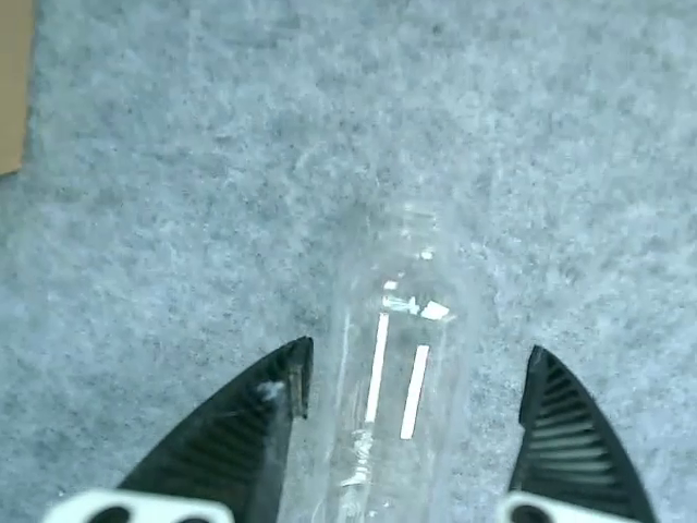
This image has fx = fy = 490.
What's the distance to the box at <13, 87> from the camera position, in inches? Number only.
5.1
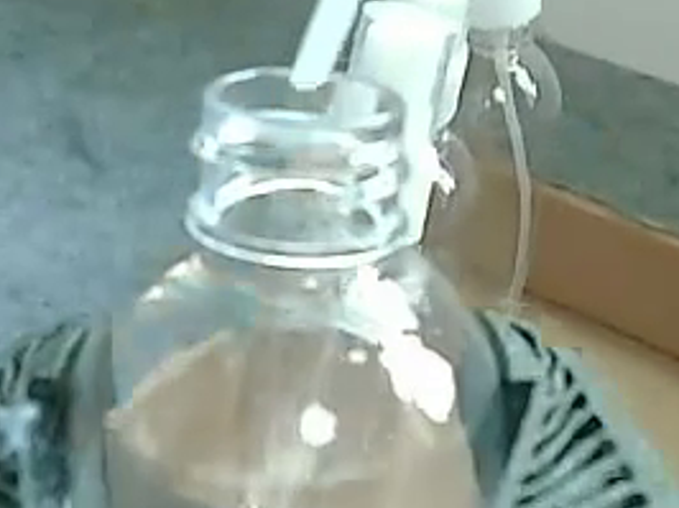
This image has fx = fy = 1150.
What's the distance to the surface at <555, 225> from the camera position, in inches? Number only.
14.0
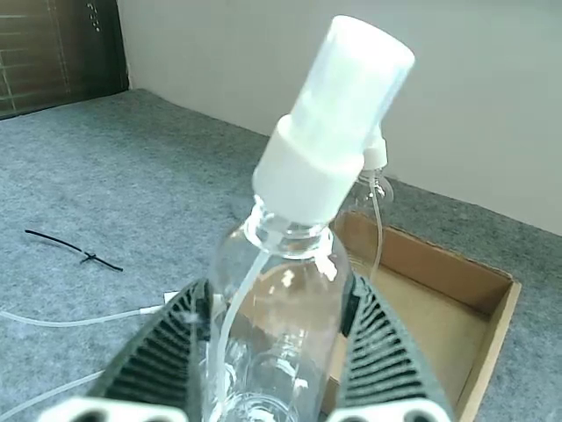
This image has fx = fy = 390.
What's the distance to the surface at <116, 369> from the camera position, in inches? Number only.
3.2
